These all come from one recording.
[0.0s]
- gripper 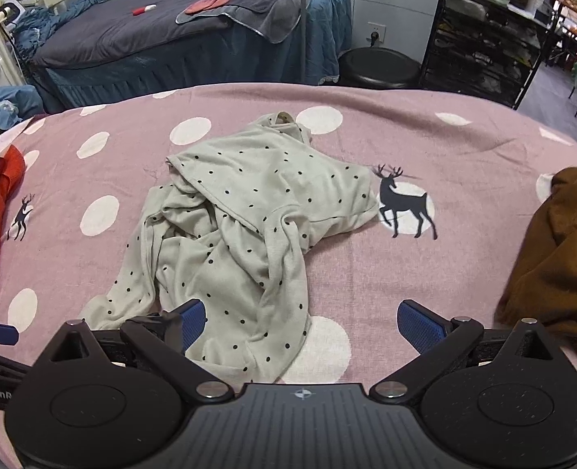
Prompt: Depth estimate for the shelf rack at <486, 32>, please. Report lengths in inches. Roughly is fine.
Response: 23

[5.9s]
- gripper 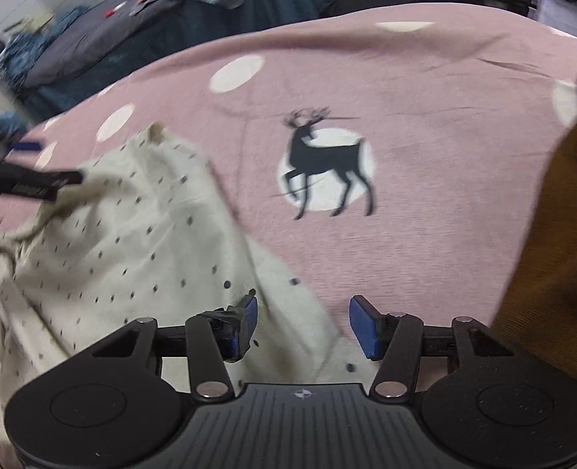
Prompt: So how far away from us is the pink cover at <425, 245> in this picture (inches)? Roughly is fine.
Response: 6

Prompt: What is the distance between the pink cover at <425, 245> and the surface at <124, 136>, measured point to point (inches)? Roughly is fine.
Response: 15

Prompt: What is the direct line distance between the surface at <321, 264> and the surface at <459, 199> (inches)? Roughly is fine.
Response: 4

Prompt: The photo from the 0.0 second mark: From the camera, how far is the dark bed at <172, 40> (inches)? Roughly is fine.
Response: 30

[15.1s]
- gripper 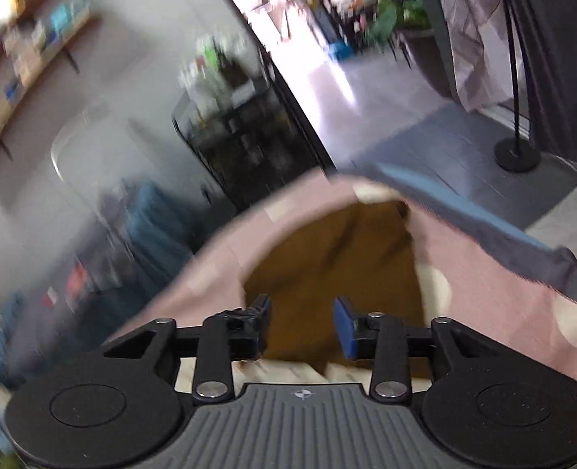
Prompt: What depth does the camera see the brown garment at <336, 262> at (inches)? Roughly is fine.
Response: 12

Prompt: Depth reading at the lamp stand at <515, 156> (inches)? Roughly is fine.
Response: 42

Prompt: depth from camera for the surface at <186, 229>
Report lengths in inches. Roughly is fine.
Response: 51

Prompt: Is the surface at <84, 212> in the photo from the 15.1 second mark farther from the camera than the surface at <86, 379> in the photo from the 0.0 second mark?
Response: Yep.

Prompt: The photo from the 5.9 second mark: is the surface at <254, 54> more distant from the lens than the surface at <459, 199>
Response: Yep.

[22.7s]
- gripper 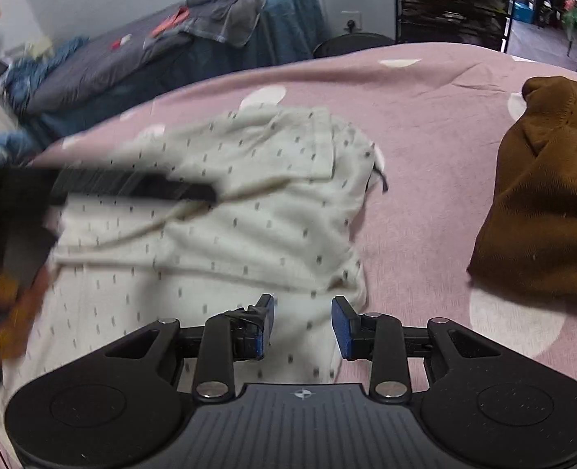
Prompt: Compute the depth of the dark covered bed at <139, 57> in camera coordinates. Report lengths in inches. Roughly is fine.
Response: 30

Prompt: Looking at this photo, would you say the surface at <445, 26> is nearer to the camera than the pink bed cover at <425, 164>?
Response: Nope.

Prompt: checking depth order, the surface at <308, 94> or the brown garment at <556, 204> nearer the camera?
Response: brown garment at <556, 204>

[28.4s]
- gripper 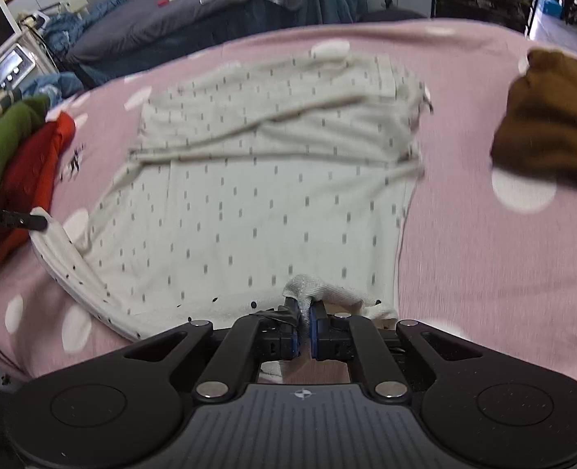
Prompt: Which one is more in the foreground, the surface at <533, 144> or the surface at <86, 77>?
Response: surface at <533, 144>

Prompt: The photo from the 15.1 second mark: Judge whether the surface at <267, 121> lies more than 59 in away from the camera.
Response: Nope.

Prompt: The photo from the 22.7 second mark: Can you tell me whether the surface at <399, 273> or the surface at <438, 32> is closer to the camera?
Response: surface at <399, 273>

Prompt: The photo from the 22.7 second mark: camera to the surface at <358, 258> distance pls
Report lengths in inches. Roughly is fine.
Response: 8

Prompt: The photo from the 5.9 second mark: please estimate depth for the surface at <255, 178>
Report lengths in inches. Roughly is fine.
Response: 9

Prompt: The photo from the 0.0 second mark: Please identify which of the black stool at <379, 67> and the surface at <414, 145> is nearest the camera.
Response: surface at <414, 145>

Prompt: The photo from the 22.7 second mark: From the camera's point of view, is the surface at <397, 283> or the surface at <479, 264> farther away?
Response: surface at <397, 283>

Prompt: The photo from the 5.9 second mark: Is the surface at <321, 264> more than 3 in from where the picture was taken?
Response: Yep.

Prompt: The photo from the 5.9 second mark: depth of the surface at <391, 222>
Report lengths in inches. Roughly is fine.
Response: 7

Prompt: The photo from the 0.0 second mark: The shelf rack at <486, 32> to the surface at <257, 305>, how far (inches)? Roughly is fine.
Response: 36

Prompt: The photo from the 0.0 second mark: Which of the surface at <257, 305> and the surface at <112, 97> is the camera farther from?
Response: surface at <112, 97>

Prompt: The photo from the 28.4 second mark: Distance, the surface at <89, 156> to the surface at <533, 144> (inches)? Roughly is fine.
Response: 27

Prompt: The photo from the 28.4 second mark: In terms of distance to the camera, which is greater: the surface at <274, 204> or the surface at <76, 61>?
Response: surface at <76, 61>

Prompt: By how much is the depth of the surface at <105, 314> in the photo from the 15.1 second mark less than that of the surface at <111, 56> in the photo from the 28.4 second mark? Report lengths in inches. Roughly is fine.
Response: 6

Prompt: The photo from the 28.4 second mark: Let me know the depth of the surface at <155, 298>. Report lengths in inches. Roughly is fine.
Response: 12

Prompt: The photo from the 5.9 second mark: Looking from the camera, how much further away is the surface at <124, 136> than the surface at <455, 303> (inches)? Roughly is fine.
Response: 8

